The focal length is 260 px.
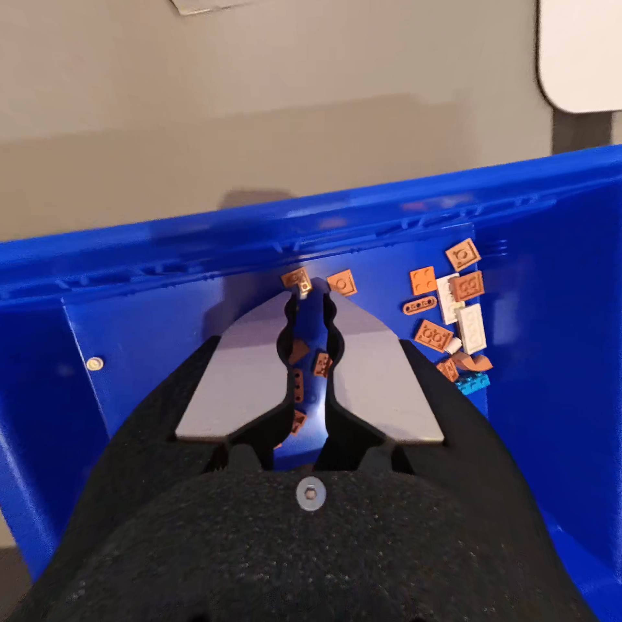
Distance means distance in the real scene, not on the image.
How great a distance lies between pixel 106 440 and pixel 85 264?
5.85 inches

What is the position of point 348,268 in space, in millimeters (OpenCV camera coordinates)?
(25, -28, 170)

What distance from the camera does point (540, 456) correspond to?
0.541 feet

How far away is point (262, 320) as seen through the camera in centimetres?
10.4

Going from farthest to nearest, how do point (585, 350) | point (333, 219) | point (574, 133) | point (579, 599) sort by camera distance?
point (574, 133) → point (585, 350) → point (333, 219) → point (579, 599)

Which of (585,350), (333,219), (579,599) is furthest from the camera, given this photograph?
(585,350)

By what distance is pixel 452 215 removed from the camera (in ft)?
0.35

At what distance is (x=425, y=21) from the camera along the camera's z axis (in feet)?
0.51

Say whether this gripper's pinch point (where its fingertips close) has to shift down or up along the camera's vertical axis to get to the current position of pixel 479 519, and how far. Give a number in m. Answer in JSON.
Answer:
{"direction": "down", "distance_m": 0.046}

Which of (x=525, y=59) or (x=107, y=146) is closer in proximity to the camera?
(x=107, y=146)

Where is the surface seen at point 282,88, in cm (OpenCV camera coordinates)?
(-1.7, -13.0, 15.2)

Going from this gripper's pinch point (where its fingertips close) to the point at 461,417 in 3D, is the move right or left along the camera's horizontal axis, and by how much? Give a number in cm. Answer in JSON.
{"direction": "right", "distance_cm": 4.0}

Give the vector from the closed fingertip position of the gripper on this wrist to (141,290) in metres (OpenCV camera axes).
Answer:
(-0.099, -0.004, 0.008)

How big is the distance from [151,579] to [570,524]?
228 millimetres

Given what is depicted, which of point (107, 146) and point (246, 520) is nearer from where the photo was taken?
point (246, 520)

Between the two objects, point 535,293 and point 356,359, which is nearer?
point 356,359

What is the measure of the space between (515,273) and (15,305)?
0.826ft

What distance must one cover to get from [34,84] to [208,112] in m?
0.09

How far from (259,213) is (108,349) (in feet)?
0.50

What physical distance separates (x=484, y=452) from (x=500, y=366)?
0.15 meters

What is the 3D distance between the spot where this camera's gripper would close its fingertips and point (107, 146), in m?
0.14

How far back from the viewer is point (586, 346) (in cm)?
12.8

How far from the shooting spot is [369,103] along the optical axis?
16.0cm

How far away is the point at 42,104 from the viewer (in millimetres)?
139

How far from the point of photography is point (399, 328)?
18.1 centimetres

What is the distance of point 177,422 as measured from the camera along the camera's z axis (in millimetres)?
66

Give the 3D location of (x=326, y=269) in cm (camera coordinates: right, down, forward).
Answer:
(1.0, -2.7, 16.8)
